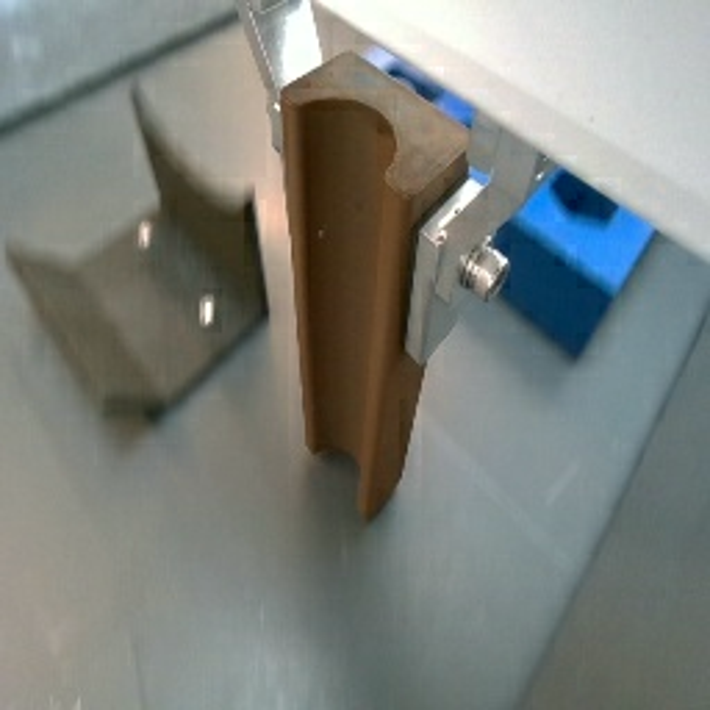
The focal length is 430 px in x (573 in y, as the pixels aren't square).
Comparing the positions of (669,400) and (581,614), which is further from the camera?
(669,400)

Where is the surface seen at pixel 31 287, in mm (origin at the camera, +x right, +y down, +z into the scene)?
(-180, -29, 245)

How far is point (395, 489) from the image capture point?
0.764 feet

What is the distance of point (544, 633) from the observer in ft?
0.663

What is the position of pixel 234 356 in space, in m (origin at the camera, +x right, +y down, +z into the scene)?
(-0.071, 0.001, 0.272)

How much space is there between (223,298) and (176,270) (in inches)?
1.57

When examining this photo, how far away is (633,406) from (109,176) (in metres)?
0.402

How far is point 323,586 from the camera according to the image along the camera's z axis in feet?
0.690

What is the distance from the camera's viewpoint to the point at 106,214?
330 millimetres

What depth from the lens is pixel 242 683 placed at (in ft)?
0.626

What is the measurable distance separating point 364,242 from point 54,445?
0.211m

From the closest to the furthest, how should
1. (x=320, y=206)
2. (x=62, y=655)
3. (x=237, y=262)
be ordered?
1. (x=320, y=206)
2. (x=62, y=655)
3. (x=237, y=262)

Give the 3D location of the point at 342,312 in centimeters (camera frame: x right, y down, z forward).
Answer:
(-0.2, -1.2, 15.8)

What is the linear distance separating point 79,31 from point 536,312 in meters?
0.445

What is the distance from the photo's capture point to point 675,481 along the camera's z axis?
0.214 m

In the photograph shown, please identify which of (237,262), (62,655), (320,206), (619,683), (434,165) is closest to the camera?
(434,165)

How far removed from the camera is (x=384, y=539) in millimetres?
221

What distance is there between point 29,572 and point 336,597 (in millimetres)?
151

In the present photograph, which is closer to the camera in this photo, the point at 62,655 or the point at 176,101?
the point at 62,655

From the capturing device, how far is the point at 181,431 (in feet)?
0.810

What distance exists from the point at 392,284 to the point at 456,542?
0.466 ft

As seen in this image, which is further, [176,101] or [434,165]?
[176,101]

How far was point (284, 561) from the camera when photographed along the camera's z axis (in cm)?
21.5
